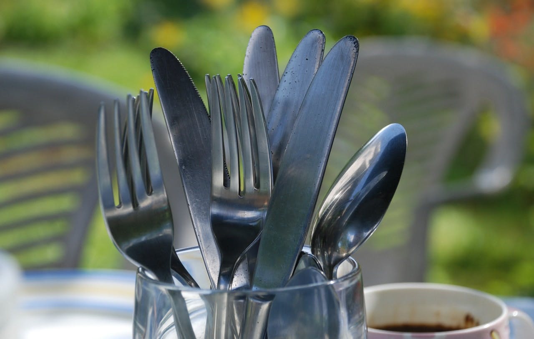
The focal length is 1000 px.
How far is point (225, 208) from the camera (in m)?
0.390
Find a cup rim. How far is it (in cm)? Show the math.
Position in the image: (259, 291)
Endpoints: (135, 278), (360, 274)
Size in the image = sqrt((360 - 135)^2 + (278 - 274)^2) = 225 px
Actual size: about 8.4 cm
Depth = focal length * actual size / size in the image = 1000 * 8.4 / 225 = 37.3 cm
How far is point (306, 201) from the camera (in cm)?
38.0
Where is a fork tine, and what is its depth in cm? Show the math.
Position in the image: (245, 135)
Endpoints: (242, 77), (249, 191)
Size in the image = sqrt((249 - 242)^2 + (191 - 77)^2) = 114 px
Actual size: about 4.5 cm
Depth = focal length * actual size / size in the image = 1000 * 4.5 / 114 = 39.5 cm
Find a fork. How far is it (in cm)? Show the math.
Position in the image: (230, 179)
Endpoints: (228, 289), (240, 75)
Size in the image = sqrt((240 - 228)^2 + (289 - 75)^2) = 214 px
Actual size: about 8.4 cm
Depth = focal length * actual size / size in the image = 1000 * 8.4 / 214 = 39.3 cm
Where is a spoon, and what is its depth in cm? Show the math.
Position in the image: (359, 197)
Endpoints: (323, 271), (400, 125)
Size in the image = sqrt((400 - 323)^2 + (271 - 125)^2) = 165 px
Actual size: about 6.6 cm
Depth = focal length * actual size / size in the image = 1000 * 6.6 / 165 = 40.0 cm
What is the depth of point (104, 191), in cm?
39.3
